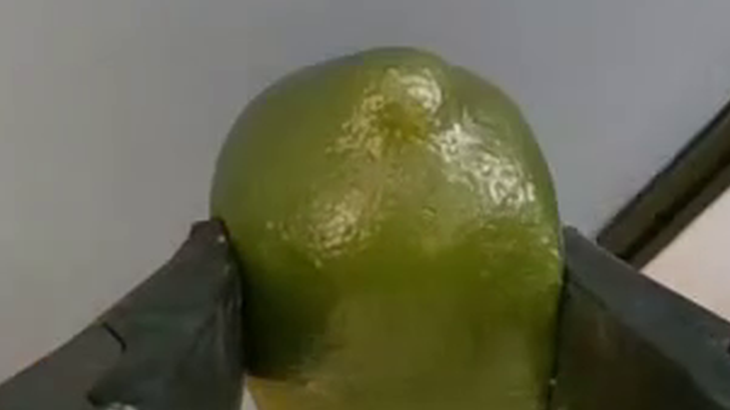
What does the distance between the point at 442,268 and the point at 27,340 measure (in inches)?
4.85

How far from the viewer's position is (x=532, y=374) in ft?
0.299

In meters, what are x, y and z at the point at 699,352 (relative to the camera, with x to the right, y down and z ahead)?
(0.029, 0.013, 0.072)

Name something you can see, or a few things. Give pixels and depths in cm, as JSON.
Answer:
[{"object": "green lime", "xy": [389, 260], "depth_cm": 8.7}]

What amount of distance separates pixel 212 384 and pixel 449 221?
30 mm

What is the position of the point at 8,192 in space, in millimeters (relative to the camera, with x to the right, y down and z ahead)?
(-70, -2, 150)

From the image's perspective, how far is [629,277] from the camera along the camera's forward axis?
87 millimetres

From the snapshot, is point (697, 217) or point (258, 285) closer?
point (258, 285)

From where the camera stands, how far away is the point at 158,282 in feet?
0.274

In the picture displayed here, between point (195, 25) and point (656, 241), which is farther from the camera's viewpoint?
point (656, 241)

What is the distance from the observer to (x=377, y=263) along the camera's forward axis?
8.7 cm

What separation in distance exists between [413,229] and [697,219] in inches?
5.79

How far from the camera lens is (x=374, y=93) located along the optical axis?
90 mm

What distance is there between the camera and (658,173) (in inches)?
7.83

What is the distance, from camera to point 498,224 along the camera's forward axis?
3.46 inches

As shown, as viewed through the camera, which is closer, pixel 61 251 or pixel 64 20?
pixel 64 20

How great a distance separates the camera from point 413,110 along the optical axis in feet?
0.291

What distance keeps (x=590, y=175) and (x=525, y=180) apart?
10.8 centimetres
